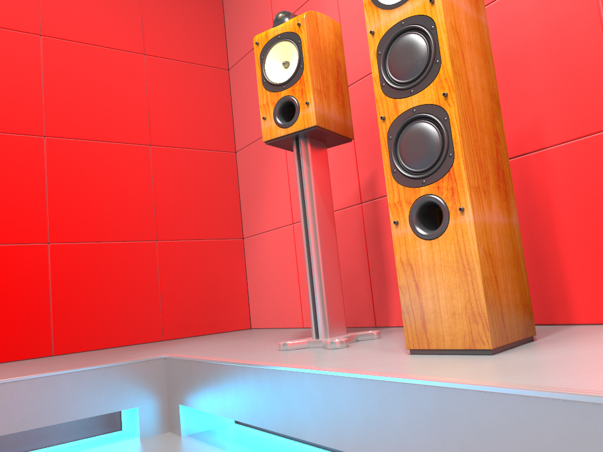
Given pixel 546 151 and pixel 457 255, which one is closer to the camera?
pixel 457 255

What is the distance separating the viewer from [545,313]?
1.51 m

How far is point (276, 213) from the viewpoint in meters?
2.67

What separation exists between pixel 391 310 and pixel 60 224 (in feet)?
5.05

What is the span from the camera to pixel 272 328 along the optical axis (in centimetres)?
271

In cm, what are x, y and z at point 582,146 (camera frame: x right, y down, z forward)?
(76, -22, 142)

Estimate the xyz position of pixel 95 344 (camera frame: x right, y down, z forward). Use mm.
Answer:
(-947, 545, 2410)

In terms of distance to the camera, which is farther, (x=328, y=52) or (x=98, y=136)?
(x=98, y=136)

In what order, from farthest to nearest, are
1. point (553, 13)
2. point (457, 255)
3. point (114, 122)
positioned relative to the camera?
point (114, 122) > point (553, 13) > point (457, 255)

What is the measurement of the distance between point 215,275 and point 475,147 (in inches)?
75.7

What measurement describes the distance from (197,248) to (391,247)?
3.88 ft

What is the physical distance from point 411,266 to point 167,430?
1.07m

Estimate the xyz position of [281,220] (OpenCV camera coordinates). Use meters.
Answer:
(-0.10, -0.03, 2.63)

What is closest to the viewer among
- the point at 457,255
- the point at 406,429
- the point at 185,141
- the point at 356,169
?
the point at 406,429

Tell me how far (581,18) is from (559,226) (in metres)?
0.57

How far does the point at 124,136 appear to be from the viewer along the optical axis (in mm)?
2649

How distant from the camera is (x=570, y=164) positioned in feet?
4.75

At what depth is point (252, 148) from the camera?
286cm

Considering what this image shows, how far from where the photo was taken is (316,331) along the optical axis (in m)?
1.56

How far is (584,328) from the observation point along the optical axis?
135cm

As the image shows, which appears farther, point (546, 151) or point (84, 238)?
point (84, 238)

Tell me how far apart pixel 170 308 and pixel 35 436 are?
3.29ft

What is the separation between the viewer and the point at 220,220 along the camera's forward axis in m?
2.88
